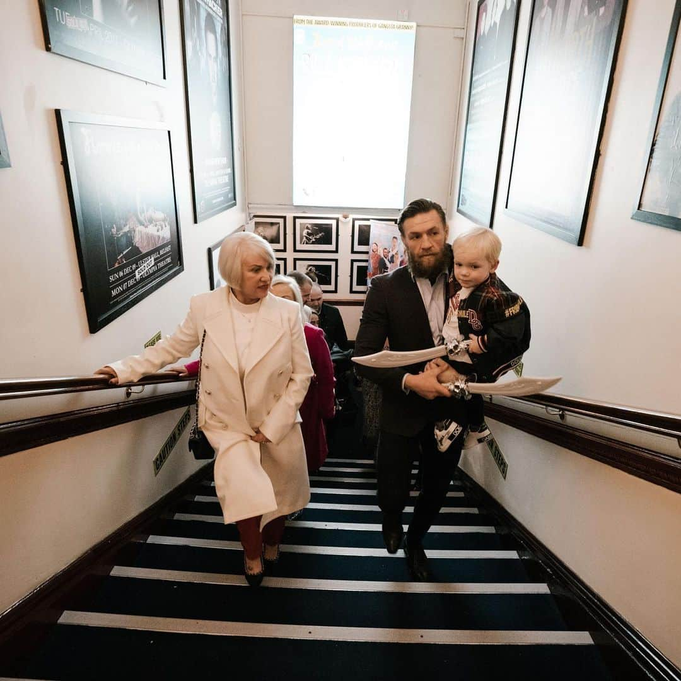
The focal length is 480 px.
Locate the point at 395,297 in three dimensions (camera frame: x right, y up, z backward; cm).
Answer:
(24, 19, -209)

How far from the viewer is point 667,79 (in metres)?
1.80

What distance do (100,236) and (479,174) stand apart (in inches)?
135

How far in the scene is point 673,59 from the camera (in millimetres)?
1775

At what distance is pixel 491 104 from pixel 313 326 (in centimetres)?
286

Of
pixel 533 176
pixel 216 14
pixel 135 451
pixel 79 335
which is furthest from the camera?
pixel 216 14

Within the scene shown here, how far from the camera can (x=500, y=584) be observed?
2.22 meters

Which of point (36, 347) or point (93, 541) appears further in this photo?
point (93, 541)

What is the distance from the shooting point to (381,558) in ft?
7.93

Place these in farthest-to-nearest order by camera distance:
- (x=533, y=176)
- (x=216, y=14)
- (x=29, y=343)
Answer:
(x=216, y=14) → (x=533, y=176) → (x=29, y=343)

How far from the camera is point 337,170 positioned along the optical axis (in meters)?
5.82

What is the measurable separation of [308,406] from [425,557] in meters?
1.02

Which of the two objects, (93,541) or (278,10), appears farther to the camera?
(278,10)

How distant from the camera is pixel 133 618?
6.11ft

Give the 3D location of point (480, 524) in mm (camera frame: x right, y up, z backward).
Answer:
(880, -1157, -3031)

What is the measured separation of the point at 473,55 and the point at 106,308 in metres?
4.57

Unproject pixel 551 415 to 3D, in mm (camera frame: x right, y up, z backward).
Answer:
(1048, -371, -2400)

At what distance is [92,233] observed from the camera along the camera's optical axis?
215cm

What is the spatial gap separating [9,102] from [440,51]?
4986mm

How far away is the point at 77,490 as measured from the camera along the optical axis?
197cm

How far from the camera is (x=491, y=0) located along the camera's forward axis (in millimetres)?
4254

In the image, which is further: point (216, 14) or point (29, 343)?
point (216, 14)

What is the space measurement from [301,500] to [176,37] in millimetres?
3129
